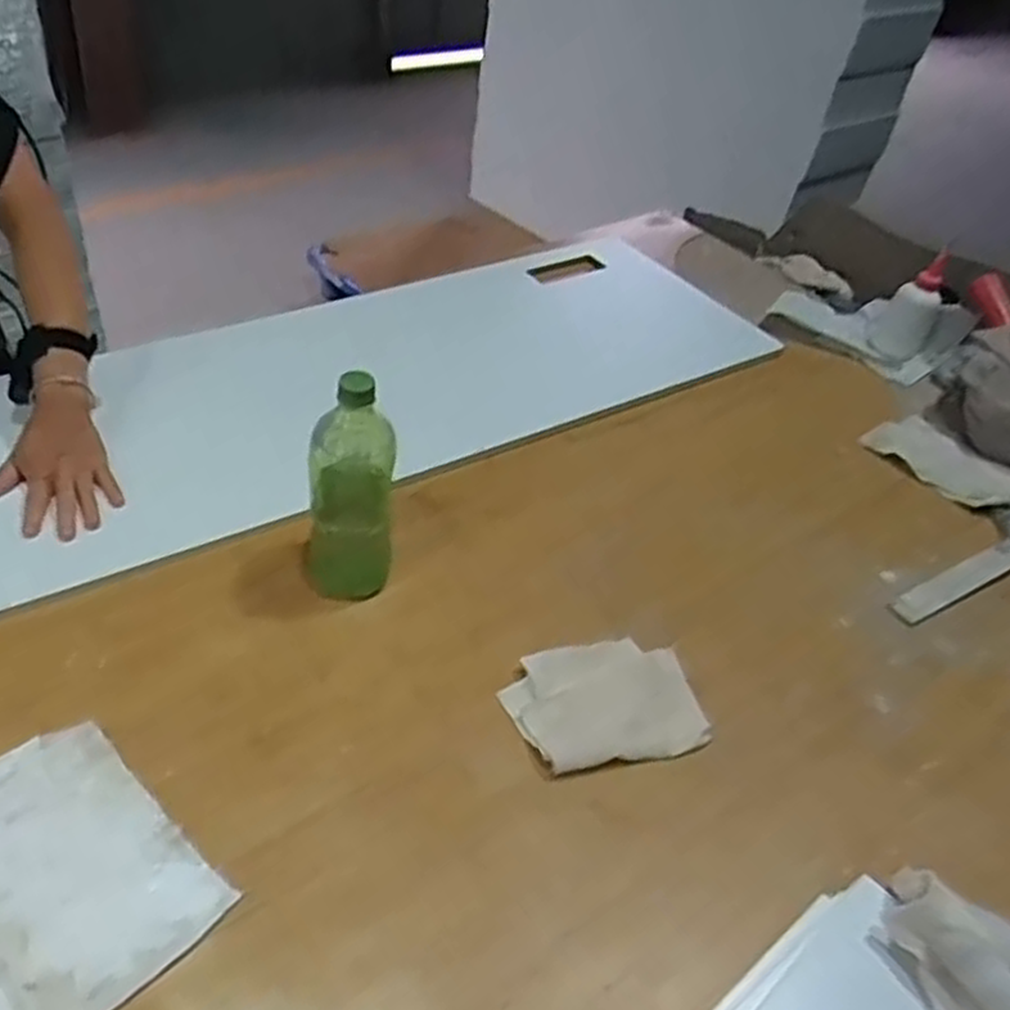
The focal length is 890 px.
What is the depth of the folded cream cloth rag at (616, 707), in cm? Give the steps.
Endpoints: (511, 718), (693, 691)
Real size ≈ 15.1 cm
Apparent size = √((693 − 511)² + (718 − 691)²) = 184 px
Distance from the camera = focal length × real size / apparent size = 890 × 15.1 / 184 = 73.0 cm
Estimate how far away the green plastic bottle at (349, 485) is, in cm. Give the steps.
Endpoints: (357, 369), (346, 600)
Real size ≈ 20.2 cm
Apparent size = √((357 − 346)² + (600 − 369)²) = 231 px
Distance from the camera = focal length × real size / apparent size = 890 × 20.2 / 231 = 77.8 cm
